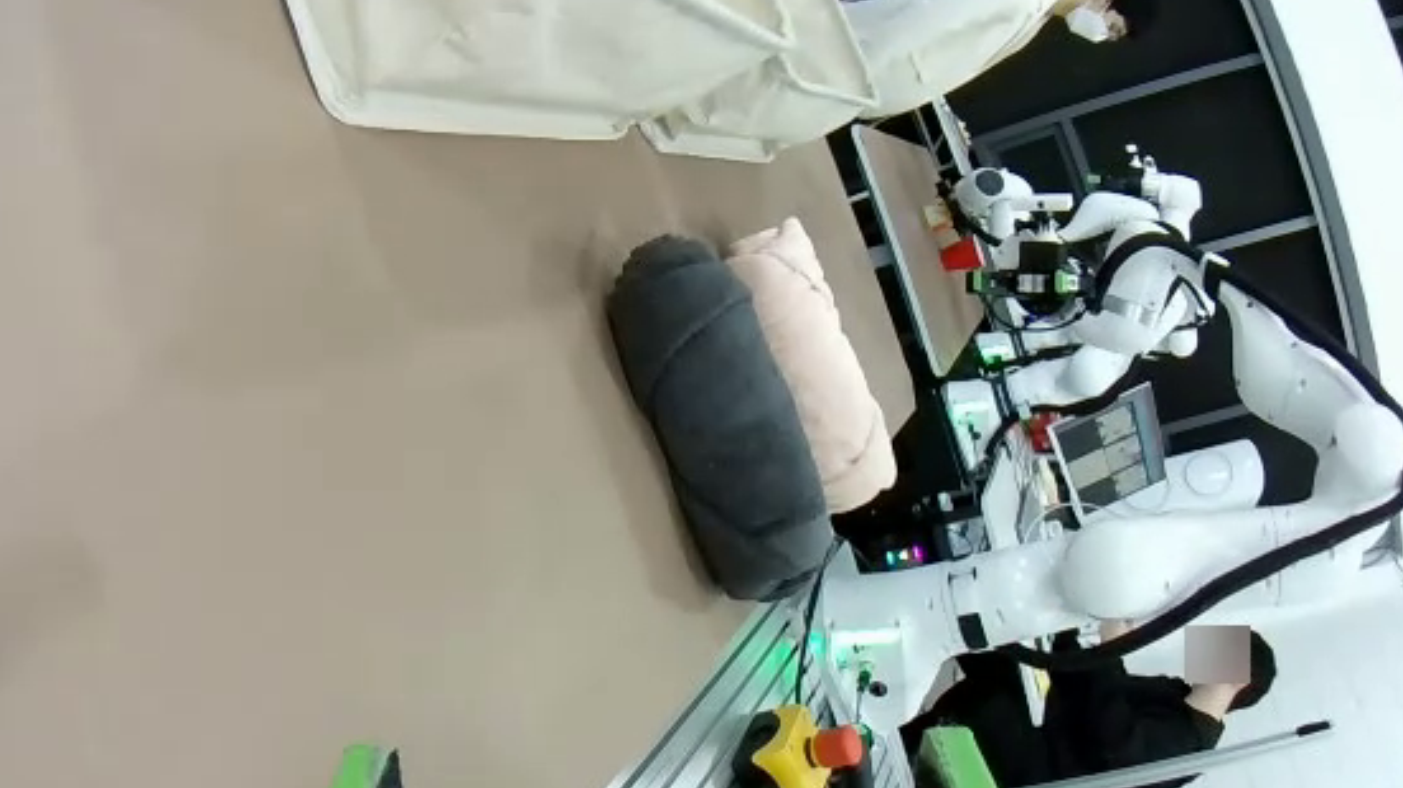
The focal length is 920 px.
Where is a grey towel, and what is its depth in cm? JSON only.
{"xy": [712, 418], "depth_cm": 49.2}
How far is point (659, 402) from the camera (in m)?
0.499
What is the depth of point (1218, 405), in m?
3.977
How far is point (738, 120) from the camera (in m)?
0.640
